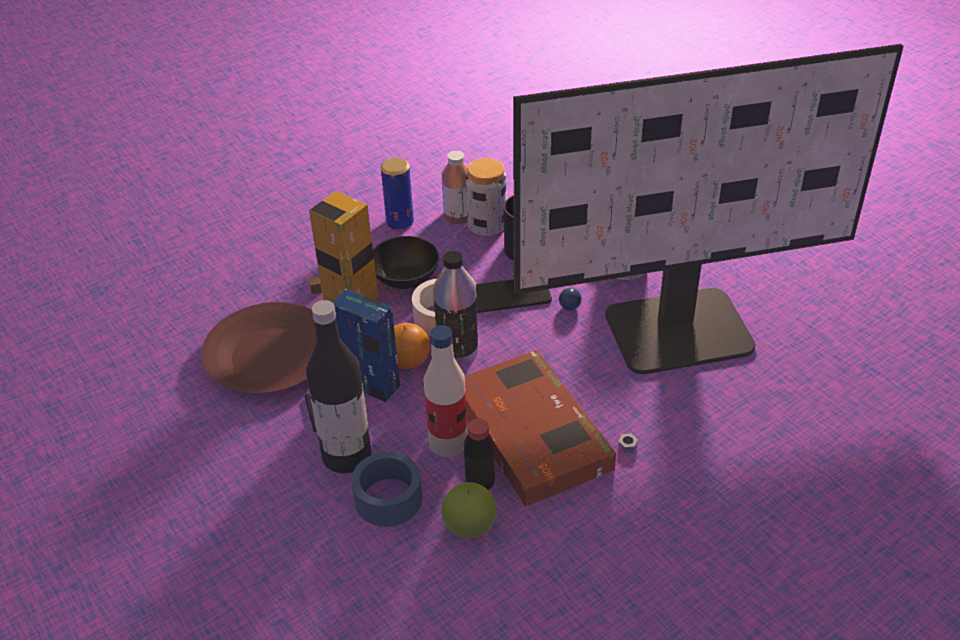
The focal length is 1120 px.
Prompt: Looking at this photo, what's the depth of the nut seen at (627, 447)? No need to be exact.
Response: approximately 1.7 m

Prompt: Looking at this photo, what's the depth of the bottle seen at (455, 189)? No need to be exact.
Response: approximately 2.1 m

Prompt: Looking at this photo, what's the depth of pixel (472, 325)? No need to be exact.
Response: approximately 1.8 m

